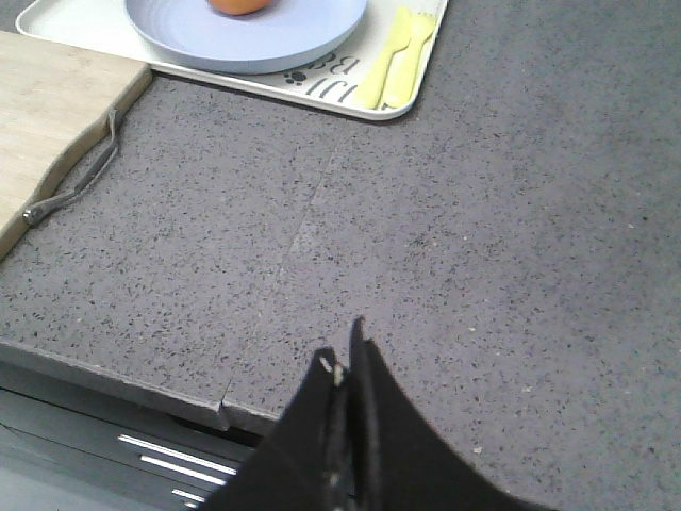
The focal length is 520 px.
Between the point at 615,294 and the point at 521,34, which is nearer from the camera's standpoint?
the point at 615,294

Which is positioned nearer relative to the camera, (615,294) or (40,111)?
(615,294)

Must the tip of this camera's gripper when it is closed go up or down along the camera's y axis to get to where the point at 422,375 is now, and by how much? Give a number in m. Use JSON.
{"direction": "down", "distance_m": 0.045}

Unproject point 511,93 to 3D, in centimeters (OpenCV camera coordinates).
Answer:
(15.5, -13.4, 47.0)

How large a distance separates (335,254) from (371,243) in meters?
0.027

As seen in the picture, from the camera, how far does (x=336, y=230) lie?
36.8 centimetres

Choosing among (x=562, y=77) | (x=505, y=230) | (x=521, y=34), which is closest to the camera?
(x=505, y=230)

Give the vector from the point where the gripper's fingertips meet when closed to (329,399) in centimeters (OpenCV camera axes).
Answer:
(-0.4, -0.5, -2.7)

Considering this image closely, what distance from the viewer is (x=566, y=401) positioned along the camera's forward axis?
0.301 metres

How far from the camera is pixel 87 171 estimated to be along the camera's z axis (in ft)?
1.266

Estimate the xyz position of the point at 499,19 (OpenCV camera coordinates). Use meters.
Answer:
(0.167, -0.229, 0.542)

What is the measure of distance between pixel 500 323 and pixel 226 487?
0.289 m

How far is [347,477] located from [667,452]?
10.56 inches

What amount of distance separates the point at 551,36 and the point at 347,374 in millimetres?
531

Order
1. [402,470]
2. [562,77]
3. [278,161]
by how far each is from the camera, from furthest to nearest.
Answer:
[562,77], [278,161], [402,470]

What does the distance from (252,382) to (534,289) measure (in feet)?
0.625

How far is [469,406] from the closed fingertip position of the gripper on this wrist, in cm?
20.4

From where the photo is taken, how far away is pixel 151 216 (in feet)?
1.213

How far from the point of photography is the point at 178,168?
398mm

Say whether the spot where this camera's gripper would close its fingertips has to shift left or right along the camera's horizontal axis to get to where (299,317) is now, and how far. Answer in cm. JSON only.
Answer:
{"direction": "left", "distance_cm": 2.6}

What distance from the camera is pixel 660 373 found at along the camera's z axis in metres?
0.314

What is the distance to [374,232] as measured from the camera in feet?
1.208

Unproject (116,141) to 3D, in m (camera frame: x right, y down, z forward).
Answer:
(-0.170, -0.079, 0.407)

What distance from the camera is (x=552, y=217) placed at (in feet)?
1.258

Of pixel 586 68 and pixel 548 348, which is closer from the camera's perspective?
pixel 548 348

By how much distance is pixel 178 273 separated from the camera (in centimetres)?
34.3

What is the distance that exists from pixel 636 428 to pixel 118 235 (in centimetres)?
34.0
